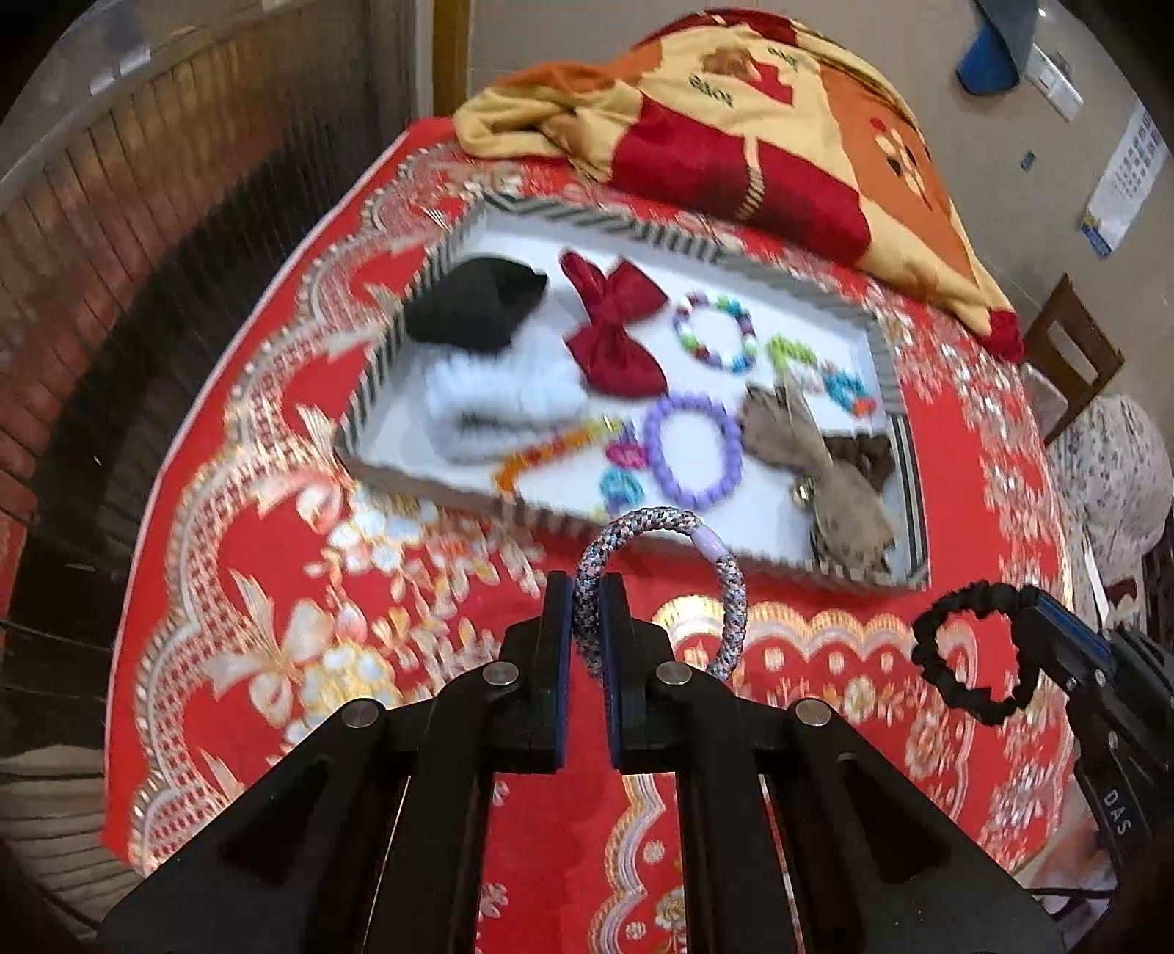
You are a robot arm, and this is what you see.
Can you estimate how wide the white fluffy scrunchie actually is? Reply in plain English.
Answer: The width across the white fluffy scrunchie works out to 0.048 metres.
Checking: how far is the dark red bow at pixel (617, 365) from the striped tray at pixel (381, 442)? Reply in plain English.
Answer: The striped tray at pixel (381, 442) lies at a distance from the dark red bow at pixel (617, 365) of about 0.136 metres.
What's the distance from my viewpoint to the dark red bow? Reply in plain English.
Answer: The distance from the camera to the dark red bow is 0.248 metres.
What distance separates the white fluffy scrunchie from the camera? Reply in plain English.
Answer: The white fluffy scrunchie appears at a camera distance of 0.201 metres.
